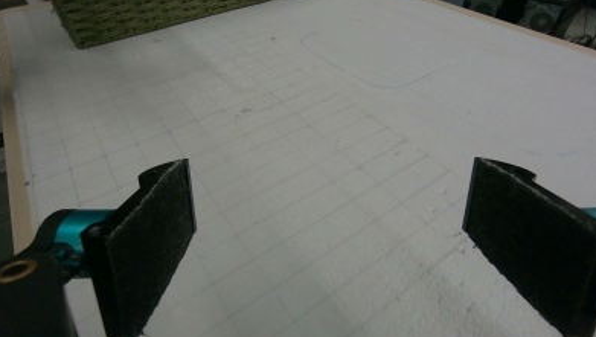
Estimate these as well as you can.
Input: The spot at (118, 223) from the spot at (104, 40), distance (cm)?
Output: 39.1
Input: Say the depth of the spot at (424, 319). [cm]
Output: 15.7
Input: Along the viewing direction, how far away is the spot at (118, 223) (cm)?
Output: 6.6
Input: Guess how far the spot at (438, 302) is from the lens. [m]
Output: 0.162
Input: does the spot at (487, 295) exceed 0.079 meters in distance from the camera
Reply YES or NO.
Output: YES
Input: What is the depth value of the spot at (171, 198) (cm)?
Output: 8.7
